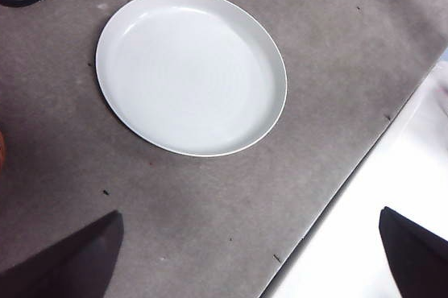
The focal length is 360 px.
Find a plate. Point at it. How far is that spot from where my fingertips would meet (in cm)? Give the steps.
Where the fingertips would meet: pixel (255, 218), depth ≈ 12.3 cm
Plate: pixel (191, 70), depth ≈ 37.1 cm
Forward = object depth − fingertip depth = 37.1 − 12.3 = 24.8 cm
Right of the fingertips ≈ -6.3 cm
Down from the fingertips ≈ -9.1 cm
Distance = √(forward² + right² + down²) = √(24.8² + (-6.3)² + (-9.1)²) = 27.2 cm
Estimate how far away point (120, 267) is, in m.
0.287
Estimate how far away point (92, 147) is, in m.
0.314
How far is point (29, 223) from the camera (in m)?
0.278
